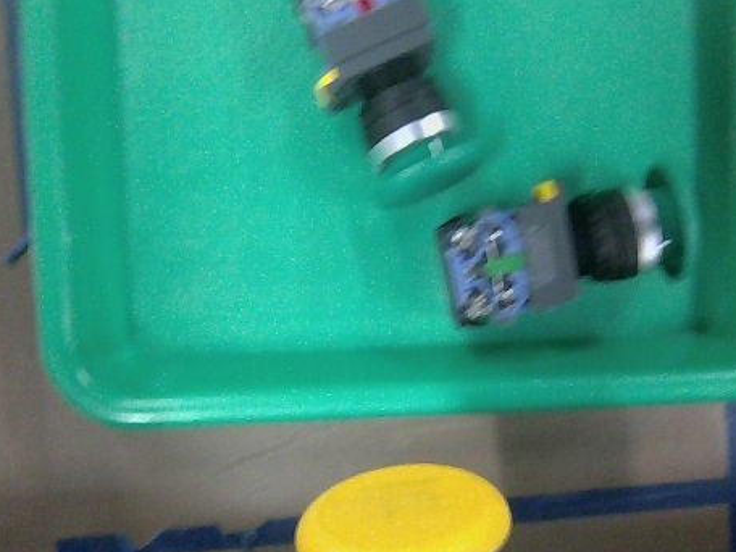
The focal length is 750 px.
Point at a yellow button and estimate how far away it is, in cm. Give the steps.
Pixel: (409, 528)
Opposite edges: (298, 547), (508, 512)
Size in pixels = √((508 − 298)² + (547 − 512)²) = 213 px
Real size ≈ 3.9 cm
Distance = focal length × real size ÷ size in pixels = 750 × 3.9 ÷ 213 = 13.7 cm
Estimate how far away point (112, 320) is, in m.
0.29
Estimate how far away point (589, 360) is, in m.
0.28
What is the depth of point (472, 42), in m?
0.29
